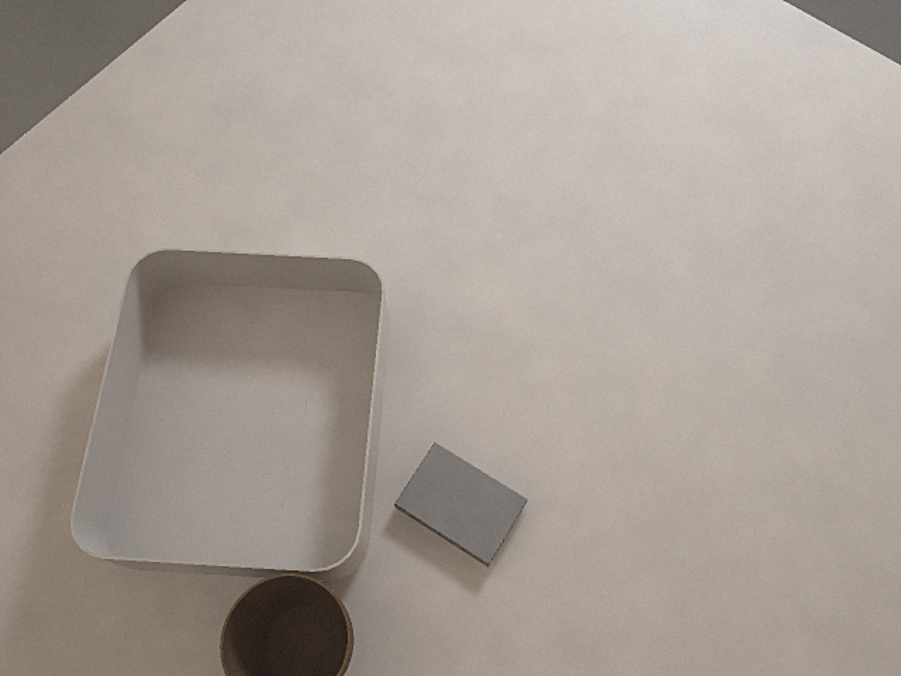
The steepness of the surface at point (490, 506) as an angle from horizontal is 0 degrees.
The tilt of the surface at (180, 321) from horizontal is 0 degrees.
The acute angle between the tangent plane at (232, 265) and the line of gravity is 0 degrees.
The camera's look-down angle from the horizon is 68 degrees.
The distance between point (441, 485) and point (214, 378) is 22.1 cm.
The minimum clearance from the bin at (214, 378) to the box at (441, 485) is 1.8 cm.
